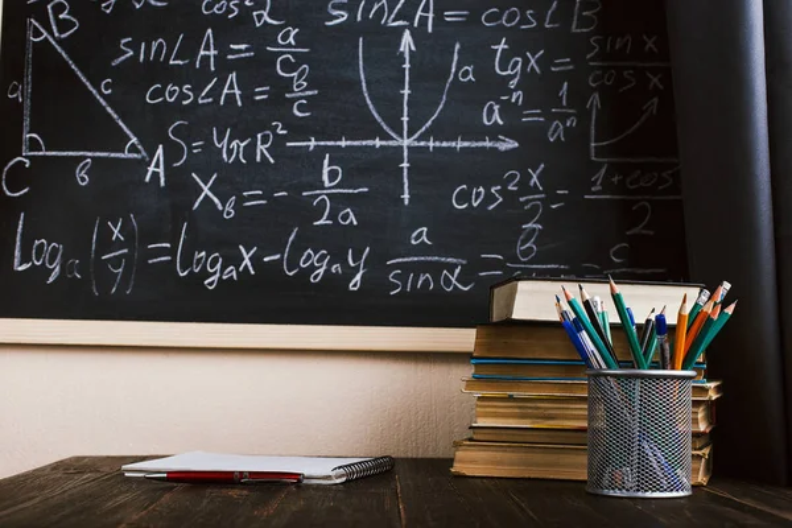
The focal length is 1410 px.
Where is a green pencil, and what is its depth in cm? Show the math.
Pixel: (627, 328)
Opposite edges: (611, 279), (642, 368)
Size in pixels = √((642 − 611)² + (368 − 279)²) = 94 px
Real size ≈ 7.7 cm
Distance from the camera = focal length × real size / size in pixels = 1410 × 7.7 / 94 = 115.5 cm
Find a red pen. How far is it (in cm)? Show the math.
Pixel: (227, 477)
Opposite edges: (143, 475), (301, 478)
Size in pixels = √((301 − 143)² + (478 − 475)²) = 158 px
Real size ≈ 13.2 cm
Distance from the camera = focal length × real size / size in pixels = 1410 × 13.2 / 158 = 117.8 cm
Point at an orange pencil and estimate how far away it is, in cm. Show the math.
Pixel: (680, 335)
Opposite edges: (676, 370), (685, 293)
Size in pixels = √((685 − 676)² + (370 − 293)²) = 78 px
Real size ≈ 6.3 cm
Distance from the camera = focal length × real size / size in pixels = 1410 × 6.3 / 78 = 113.9 cm
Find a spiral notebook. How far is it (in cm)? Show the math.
Pixel: (259, 462)
Opposite edges: (124, 465), (391, 467)
Size in pixels = √((391 − 124)² + (467 − 465)²) = 267 px
Real size ≈ 22.9 cm
Distance from the camera = focal length × real size / size in pixels = 1410 × 22.9 / 267 = 120.9 cm
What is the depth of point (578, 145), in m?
1.505
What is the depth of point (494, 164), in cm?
150.1
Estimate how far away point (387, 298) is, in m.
1.479
